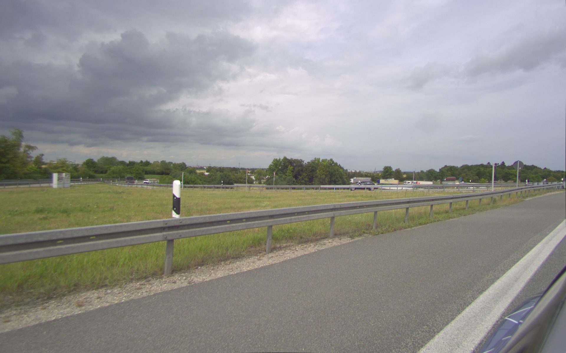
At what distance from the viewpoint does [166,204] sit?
14.6m

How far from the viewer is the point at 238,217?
10379 mm

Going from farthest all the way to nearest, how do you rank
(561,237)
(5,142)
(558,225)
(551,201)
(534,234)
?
(5,142) → (551,201) → (558,225) → (534,234) → (561,237)

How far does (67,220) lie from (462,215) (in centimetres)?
1399

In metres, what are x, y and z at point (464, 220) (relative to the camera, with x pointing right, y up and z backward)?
(6.31, -1.55, -9.98)

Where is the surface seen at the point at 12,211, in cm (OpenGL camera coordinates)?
(-992, -138, -1087)

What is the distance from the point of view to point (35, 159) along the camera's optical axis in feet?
203

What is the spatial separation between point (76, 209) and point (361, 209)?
11577mm

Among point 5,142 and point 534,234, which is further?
point 5,142

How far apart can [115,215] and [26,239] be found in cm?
382

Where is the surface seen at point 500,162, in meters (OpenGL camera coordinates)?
(17.05, 0.81, -22.53)

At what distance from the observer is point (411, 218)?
10.0 meters

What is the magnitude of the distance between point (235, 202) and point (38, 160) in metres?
67.1

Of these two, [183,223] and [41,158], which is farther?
[41,158]

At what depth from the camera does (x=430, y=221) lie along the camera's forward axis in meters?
9.54

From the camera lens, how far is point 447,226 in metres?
8.59

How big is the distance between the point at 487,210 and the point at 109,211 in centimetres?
1627

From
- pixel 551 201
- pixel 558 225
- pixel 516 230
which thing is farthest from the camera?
pixel 551 201

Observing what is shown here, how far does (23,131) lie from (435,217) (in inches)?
3013

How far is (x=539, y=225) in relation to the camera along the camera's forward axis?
900 cm

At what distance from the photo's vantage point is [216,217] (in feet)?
34.8

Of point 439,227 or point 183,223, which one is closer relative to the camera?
point 439,227

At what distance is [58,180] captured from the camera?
3839 cm
